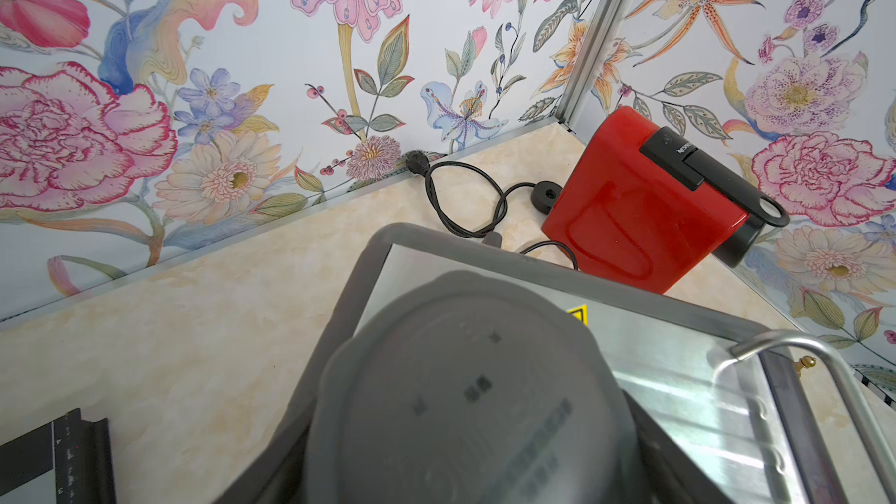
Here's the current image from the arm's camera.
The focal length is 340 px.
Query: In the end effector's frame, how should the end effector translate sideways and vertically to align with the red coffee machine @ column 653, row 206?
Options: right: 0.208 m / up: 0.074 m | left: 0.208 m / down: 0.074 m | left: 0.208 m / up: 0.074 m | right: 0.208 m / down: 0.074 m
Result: right: 0.208 m / down: 0.074 m
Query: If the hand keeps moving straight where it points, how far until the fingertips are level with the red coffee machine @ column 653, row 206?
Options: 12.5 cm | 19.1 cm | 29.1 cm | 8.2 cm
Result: 29.1 cm
